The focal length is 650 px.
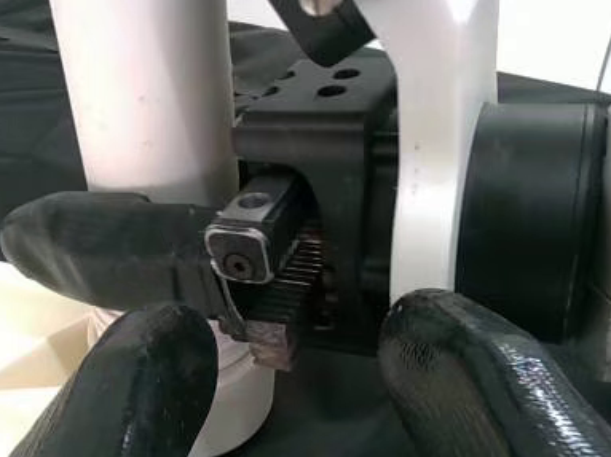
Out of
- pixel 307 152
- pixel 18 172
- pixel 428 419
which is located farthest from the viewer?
pixel 18 172

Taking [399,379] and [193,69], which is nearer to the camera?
[399,379]

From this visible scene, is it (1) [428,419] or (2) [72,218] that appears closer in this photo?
(1) [428,419]

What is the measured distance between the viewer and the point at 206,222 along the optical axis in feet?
0.402

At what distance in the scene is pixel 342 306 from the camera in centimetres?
12.3

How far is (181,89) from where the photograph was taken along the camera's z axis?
0.461ft

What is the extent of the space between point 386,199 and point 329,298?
0.023 m

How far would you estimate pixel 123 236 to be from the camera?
12.9cm

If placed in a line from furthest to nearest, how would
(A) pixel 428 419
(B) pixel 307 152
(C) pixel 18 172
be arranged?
(C) pixel 18 172, (B) pixel 307 152, (A) pixel 428 419

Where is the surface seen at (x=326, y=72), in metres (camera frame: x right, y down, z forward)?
(0.004, -0.030, 0.131)

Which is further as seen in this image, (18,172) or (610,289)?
(18,172)

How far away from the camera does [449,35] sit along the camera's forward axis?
95 mm

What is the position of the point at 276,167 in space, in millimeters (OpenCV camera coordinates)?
(-5, -11, 122)

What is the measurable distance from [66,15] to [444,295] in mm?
93

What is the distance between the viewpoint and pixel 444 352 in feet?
0.255

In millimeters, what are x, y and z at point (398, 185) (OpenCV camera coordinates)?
(15, -7, 109)

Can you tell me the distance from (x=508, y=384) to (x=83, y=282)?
0.095 metres

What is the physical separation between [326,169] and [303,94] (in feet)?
0.055

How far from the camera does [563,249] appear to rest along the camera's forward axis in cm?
10.9

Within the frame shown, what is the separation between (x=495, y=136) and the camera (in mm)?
114

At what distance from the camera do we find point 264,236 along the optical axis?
0.105 meters

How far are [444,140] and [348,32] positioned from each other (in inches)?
0.86
